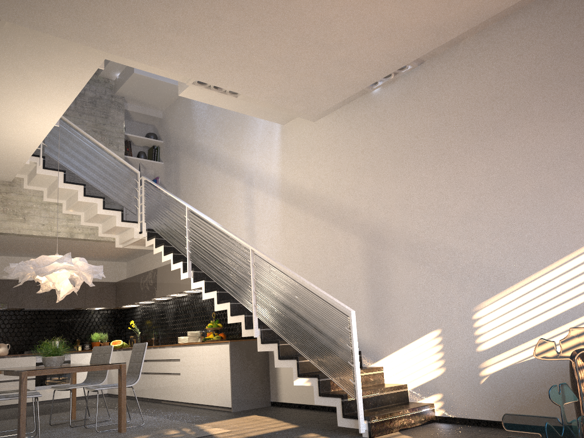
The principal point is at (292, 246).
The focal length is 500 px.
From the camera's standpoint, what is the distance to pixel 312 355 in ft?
15.6

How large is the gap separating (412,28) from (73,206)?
6.07 metres

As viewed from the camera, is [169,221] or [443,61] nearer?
[443,61]

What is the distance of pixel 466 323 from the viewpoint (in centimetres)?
459

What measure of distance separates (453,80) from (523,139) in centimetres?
100

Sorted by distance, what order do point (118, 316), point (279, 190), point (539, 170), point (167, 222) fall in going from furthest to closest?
point (118, 316)
point (167, 222)
point (279, 190)
point (539, 170)

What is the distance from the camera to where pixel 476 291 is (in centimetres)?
453

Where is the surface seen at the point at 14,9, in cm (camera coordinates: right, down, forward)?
(-210, -179, 382)

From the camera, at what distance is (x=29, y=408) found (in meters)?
8.30

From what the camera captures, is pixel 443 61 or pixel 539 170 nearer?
pixel 539 170

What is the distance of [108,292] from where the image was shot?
33.7 feet

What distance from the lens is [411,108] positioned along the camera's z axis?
206 inches

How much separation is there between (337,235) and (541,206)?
7.80 feet

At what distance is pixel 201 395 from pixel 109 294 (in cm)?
429

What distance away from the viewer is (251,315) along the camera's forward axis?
18.9 ft

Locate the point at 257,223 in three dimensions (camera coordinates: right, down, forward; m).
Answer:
(-0.50, -0.33, 7.25)

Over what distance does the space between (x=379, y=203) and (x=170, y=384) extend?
4.37 metres

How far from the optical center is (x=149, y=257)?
10086mm

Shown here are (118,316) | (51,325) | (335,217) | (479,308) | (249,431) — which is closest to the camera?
(479,308)

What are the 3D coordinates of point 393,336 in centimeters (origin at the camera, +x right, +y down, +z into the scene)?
(105, 93, 522)

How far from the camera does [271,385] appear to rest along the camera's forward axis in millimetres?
6744

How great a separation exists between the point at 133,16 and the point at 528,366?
13.9 ft

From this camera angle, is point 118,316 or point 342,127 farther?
point 118,316
